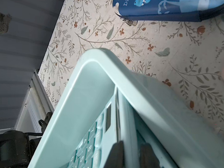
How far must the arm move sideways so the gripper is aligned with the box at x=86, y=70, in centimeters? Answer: Close to 5 cm to the left.
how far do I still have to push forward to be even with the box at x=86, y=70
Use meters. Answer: About 0.07 m.
